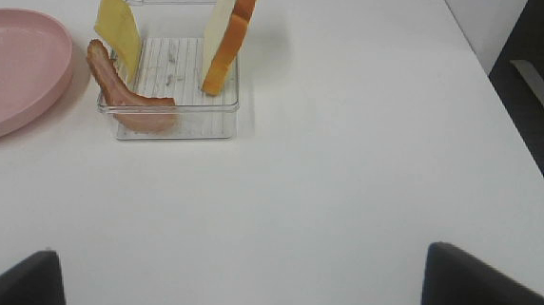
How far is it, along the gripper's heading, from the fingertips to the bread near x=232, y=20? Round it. About 36 centimetres along the axis.
